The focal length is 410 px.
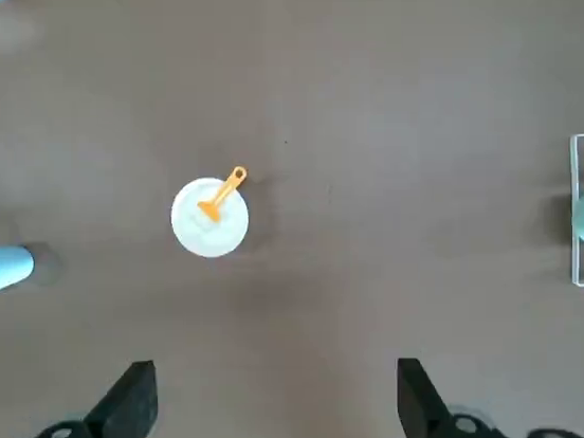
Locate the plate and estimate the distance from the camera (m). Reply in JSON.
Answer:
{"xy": [207, 238], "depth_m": 0.646}

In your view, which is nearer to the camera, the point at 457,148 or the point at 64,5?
the point at 457,148

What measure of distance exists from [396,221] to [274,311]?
0.803 ft

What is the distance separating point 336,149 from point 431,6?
0.818 feet

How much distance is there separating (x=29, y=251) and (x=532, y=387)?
0.865 meters

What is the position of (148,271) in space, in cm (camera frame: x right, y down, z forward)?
(-24.0, 8.8, 69.2)

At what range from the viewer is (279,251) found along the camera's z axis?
0.663 meters

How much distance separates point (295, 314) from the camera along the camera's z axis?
0.671 meters

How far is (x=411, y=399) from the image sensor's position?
0.116 metres

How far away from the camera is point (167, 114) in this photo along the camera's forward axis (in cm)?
65.9

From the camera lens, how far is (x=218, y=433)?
70.9 centimetres

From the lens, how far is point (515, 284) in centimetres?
62.3

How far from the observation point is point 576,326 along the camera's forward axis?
0.619 meters

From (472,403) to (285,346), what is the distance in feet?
1.039

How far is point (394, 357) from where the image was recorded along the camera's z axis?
2.160ft

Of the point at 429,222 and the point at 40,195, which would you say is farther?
the point at 40,195

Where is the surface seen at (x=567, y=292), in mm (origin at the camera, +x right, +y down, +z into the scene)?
(425, 113, 615)
